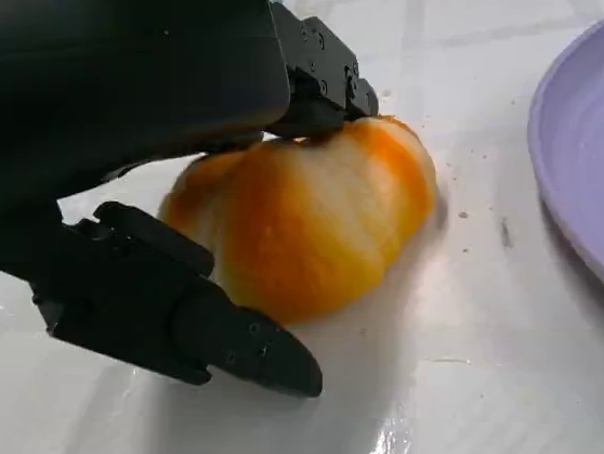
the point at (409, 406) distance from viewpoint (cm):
12.4
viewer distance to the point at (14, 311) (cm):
20.4
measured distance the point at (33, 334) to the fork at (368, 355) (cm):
fork not found
